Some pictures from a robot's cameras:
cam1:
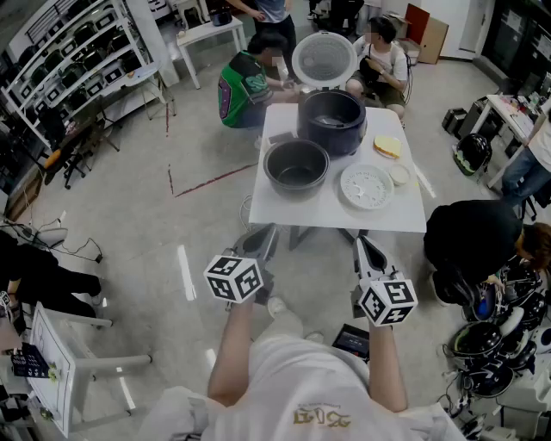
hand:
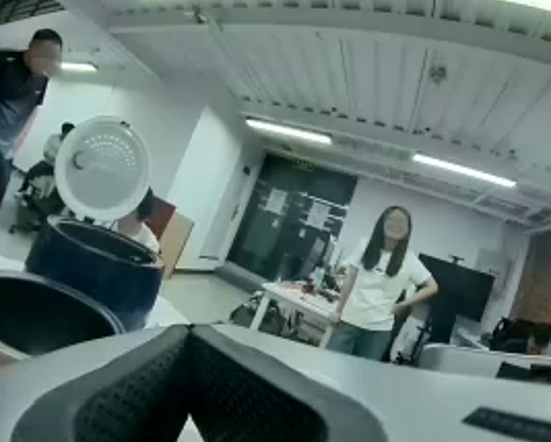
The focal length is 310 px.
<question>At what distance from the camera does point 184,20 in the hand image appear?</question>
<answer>about 8 ft</answer>
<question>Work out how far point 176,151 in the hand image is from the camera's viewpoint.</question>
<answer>about 12 ft</answer>
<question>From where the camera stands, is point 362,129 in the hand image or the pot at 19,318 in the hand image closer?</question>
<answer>the pot at 19,318 in the hand image</answer>
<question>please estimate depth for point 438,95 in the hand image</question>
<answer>about 10 ft</answer>
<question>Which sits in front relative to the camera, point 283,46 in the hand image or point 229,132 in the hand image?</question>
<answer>point 283,46 in the hand image</answer>
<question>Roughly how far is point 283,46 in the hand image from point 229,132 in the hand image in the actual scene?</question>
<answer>about 6 ft</answer>
